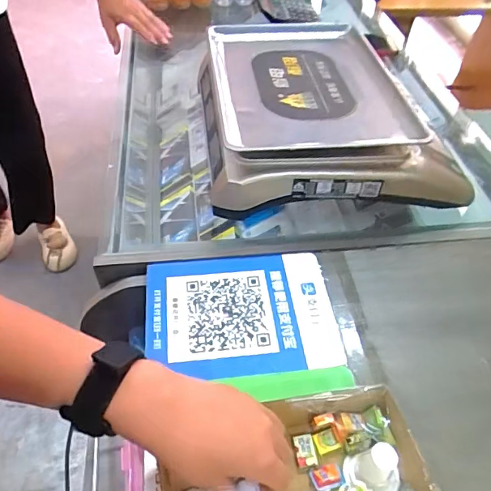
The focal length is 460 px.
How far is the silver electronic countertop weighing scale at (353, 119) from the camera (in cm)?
65.3
